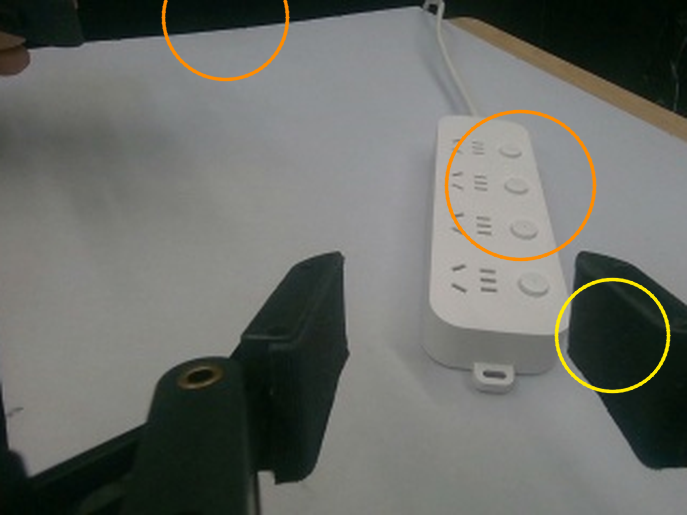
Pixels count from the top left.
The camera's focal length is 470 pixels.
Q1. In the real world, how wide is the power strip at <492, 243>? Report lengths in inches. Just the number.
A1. 2.6

